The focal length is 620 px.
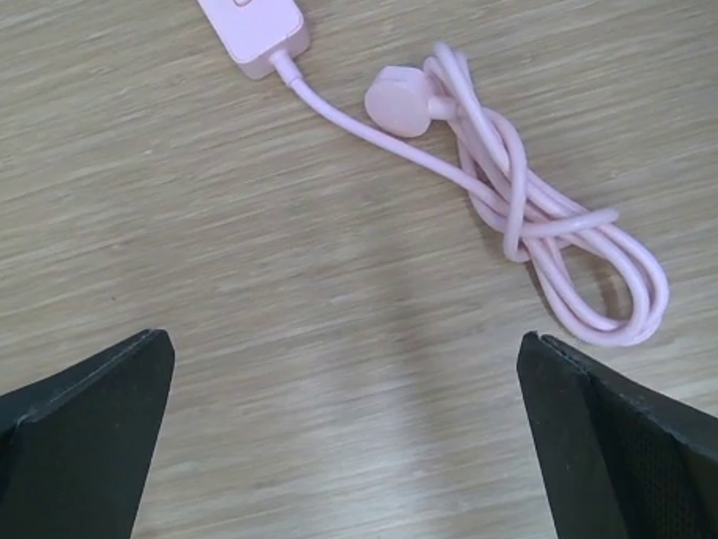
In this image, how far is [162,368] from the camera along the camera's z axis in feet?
0.483

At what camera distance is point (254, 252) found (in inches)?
13.40

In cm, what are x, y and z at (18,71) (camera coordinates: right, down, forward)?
(-20.8, -12.0, 37.2)

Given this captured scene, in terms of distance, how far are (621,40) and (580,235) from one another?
0.120 m

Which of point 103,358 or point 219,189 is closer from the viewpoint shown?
point 103,358

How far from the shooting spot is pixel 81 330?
13.70 inches

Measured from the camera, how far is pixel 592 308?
0.993ft

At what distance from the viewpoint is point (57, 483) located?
95 millimetres

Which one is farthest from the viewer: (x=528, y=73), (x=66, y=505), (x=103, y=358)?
(x=528, y=73)

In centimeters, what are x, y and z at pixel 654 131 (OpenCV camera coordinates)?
(15.4, -7.2, 32.1)

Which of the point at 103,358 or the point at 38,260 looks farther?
the point at 38,260

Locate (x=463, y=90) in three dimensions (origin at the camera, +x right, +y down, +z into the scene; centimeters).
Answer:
(4.6, -7.9, 27.2)

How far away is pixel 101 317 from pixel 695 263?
319mm

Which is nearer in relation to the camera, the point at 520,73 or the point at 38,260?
the point at 520,73

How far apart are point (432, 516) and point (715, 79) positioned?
0.269 m

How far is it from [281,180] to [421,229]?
0.082 metres

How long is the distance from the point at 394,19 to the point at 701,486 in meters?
0.319

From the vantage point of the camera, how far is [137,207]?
0.352m

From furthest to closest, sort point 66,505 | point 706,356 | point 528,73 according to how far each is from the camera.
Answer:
point 528,73 > point 706,356 > point 66,505

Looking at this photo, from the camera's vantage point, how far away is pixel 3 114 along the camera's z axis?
37.0 cm

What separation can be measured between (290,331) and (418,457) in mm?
94

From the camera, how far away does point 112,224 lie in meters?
0.353

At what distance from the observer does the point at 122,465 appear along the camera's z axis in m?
0.120
